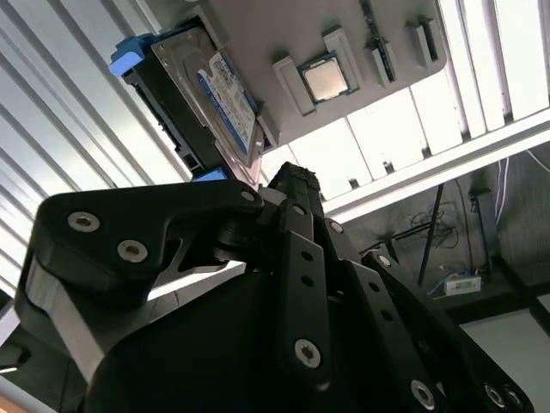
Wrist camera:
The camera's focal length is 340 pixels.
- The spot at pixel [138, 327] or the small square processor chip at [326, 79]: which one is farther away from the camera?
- The small square processor chip at [326, 79].
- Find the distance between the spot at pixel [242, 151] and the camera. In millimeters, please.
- 223 millimeters.
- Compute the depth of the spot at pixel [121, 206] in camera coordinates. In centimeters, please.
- 8 centimeters.
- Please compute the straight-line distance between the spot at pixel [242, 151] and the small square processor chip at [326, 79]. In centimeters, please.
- 13 centimeters.
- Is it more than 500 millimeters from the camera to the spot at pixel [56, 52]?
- No.
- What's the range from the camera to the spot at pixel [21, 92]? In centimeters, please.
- 33 centimeters.
